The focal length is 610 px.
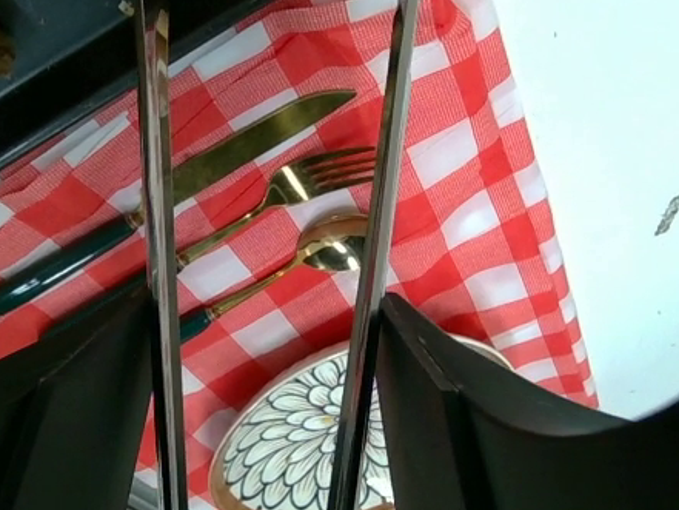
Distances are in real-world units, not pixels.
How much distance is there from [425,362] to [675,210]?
1.187 ft

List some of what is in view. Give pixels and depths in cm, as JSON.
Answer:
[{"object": "patterned plate", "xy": [296, 449], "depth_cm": 41.6}, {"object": "black tray", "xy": [57, 10], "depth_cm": 20.5}]

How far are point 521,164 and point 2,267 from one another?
0.257 metres

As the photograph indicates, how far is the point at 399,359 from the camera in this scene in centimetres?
11.1

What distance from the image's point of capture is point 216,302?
31.5 centimetres

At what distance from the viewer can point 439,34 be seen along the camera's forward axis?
0.236m

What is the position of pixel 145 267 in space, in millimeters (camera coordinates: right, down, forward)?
(-94, 6, 288)

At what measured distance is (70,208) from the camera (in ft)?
0.815

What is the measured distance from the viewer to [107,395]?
0.343ft

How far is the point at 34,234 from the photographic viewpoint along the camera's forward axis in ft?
0.828

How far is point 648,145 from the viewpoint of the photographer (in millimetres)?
350

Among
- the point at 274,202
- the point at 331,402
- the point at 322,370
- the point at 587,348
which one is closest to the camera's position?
the point at 274,202

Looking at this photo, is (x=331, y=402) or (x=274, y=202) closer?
(x=274, y=202)

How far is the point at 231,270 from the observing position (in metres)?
0.304

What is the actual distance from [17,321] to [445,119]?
0.733 ft

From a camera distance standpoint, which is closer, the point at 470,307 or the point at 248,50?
the point at 248,50

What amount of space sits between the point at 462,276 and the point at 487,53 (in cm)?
13.5

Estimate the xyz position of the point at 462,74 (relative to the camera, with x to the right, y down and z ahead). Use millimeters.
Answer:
(52, -77, 261)
